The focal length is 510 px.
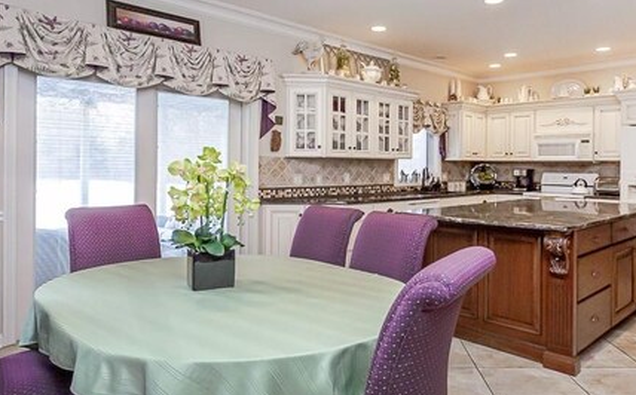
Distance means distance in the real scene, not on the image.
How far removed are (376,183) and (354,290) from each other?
428 centimetres

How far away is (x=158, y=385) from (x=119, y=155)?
3.13 m

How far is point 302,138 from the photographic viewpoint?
5.13 meters

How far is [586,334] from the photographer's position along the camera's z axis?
3079 millimetres

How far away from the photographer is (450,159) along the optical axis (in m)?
7.03

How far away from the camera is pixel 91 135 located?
155 inches

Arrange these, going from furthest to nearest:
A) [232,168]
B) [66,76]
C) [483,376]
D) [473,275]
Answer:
1. [66,76]
2. [483,376]
3. [232,168]
4. [473,275]

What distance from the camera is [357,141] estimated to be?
546 centimetres

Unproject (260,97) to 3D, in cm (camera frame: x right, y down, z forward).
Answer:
(-51, -92, 478)

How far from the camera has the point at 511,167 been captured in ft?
24.3

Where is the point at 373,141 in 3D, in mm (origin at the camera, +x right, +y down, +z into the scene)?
(626, -615, 5626)

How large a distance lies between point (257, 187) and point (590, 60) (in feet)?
14.8

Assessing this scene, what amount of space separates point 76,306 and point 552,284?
8.27ft

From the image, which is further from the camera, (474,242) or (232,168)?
(474,242)

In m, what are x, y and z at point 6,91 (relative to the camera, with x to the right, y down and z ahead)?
(-1.97, -0.68, 3.47)

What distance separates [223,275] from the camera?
1.98 metres

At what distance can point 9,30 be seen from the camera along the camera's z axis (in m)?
3.36

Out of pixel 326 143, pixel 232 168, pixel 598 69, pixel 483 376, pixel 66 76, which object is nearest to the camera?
pixel 232 168

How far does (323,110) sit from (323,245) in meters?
2.59

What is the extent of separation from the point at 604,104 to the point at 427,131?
2227 mm

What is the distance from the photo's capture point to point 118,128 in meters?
4.05

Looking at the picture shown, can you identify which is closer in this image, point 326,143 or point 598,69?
point 326,143
